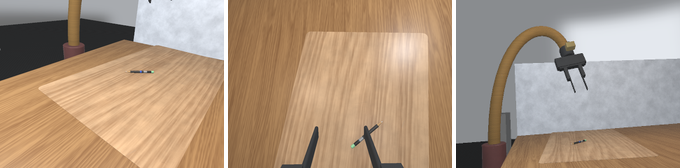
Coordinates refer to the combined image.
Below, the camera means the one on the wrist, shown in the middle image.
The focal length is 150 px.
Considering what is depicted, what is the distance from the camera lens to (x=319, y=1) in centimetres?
49.7

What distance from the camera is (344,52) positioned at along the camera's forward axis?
1.388 ft

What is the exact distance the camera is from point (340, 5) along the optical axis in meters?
0.48

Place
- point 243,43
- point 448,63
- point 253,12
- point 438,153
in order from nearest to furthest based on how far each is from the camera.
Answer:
point 438,153 → point 448,63 → point 243,43 → point 253,12

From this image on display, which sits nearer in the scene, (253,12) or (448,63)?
(448,63)

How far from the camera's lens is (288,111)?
402 mm

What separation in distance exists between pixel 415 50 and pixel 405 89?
0.345ft

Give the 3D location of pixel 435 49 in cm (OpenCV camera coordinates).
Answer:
(23.4, -8.5, 37.9)

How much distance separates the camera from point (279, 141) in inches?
15.06

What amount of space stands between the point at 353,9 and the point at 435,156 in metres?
0.43

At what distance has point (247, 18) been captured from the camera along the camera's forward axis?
534mm

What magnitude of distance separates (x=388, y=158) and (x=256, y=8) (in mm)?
616

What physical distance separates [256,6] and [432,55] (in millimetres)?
582

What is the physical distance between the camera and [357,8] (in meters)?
0.46

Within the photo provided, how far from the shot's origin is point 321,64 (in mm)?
425

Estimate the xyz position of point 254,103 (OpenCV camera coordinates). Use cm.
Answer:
(-23.8, 5.5, 42.8)

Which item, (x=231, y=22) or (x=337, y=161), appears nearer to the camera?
(x=337, y=161)
